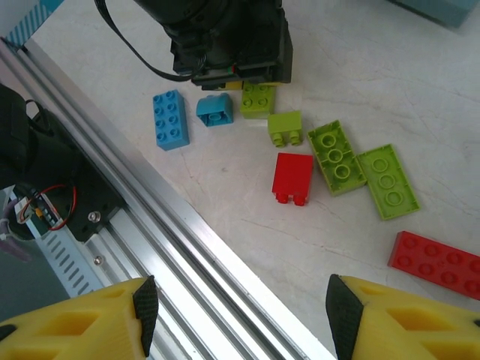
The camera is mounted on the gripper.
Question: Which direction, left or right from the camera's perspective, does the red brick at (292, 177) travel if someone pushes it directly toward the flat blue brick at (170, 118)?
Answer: left

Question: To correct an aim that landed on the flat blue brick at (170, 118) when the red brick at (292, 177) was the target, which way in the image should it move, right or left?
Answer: right

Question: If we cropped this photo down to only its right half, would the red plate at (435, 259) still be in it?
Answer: yes

